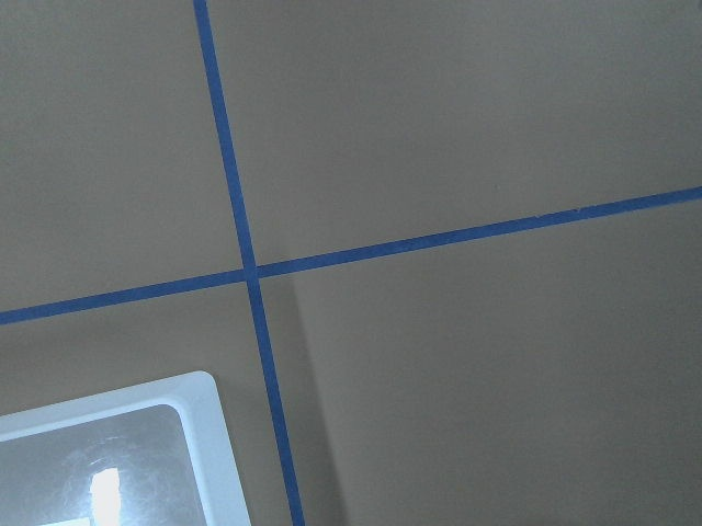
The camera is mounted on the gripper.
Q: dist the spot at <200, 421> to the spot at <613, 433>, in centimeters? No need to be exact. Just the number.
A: 33
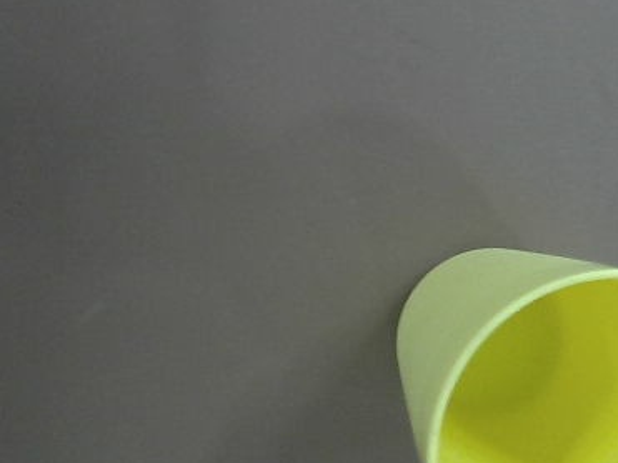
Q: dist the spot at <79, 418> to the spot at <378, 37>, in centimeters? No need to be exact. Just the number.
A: 15
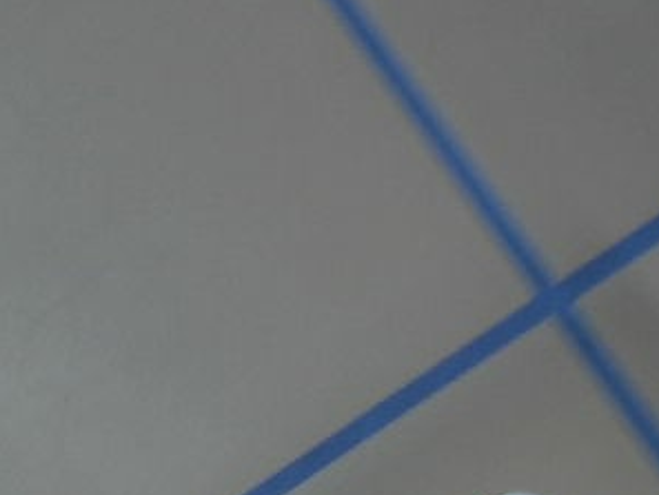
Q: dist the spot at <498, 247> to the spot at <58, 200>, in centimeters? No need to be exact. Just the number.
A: 20
